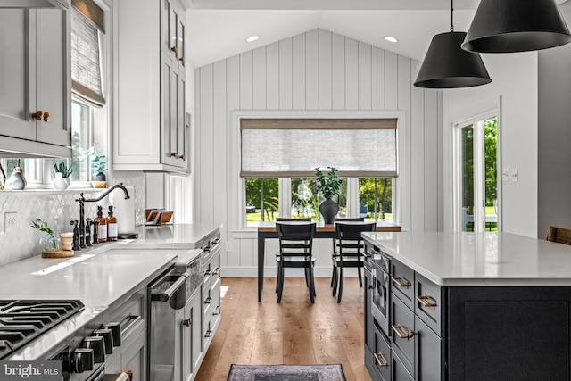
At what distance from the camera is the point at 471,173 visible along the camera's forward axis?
6113mm

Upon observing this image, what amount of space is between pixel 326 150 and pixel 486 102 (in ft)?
7.76

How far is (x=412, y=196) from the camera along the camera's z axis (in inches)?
284

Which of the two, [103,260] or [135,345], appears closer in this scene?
[135,345]

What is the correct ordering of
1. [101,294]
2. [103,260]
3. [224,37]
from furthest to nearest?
[224,37] > [103,260] > [101,294]

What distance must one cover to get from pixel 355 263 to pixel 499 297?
3764mm

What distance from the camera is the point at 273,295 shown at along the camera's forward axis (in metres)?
6.07

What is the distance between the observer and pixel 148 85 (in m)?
3.71

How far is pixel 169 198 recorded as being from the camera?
6074 millimetres

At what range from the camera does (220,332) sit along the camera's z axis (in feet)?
15.0

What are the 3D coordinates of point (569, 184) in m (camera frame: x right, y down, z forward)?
(2.32, -0.05, 4.36)

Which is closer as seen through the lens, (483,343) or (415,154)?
(483,343)

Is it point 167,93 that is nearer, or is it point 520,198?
point 167,93

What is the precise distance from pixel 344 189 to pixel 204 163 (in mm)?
1940

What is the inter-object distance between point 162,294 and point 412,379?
115 cm

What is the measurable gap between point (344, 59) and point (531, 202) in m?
3.51

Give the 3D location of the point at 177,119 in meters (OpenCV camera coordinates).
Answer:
(-0.88, -0.58, 4.38)

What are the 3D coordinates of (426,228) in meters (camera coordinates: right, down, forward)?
(1.89, 0.52, 7.21)

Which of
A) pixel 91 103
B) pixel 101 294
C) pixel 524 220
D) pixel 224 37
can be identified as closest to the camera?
pixel 101 294

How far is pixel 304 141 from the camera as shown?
7246 millimetres

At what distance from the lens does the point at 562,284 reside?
1.95 m

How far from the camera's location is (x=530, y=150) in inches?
179

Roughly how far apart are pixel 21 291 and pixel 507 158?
4410mm
